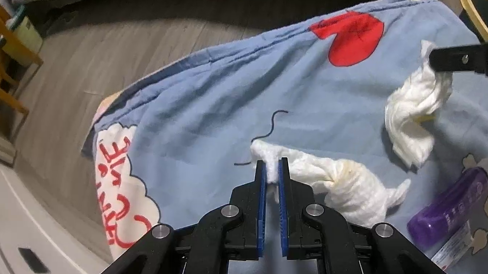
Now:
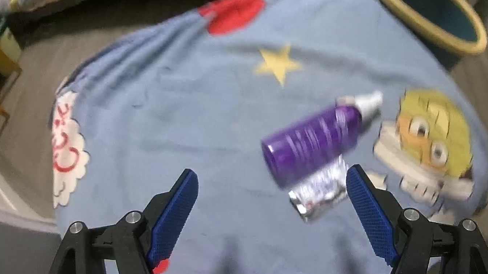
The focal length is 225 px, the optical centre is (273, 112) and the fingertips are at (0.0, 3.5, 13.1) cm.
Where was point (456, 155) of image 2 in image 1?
out of view
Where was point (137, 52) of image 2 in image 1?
[228, 79]
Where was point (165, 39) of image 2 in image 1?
[272, 65]
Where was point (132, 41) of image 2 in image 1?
[214, 60]
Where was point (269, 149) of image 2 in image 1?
[427, 225]
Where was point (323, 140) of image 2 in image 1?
[466, 210]
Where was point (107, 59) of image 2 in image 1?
[181, 88]
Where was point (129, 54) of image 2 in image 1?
[215, 81]
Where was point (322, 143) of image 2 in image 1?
[465, 213]
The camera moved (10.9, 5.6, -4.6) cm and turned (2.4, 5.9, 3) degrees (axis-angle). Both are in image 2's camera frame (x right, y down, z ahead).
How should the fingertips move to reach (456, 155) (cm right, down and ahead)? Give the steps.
Same point in image 1: out of view, so can't triangulate
Depth ≈ 19.0 cm
Right of the camera ≈ 21.1 cm
Down from the camera ≈ 5.0 cm
From the fingertips = (right, down, depth) - fingertips = (21.1, 5.0, 19.0) - (0.0, 3.5, 13.1) = (21.1, 1.5, 5.9) cm
Would closing now pinch that exact spot? no
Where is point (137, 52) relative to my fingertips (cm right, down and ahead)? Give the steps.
Same point in image 1: (228, 79)
Lens distortion: too large to triangulate
Depth ≈ 23.5 cm
Right of the camera ≈ -16.9 cm
Down from the camera ≈ -7.4 cm
From the fingertips = (right, down, depth) - fingertips = (-16.9, -7.4, 23.5) - (0.0, 3.5, 13.1) = (-16.9, -10.9, 10.4) cm
Would closing now pinch that exact spot? no
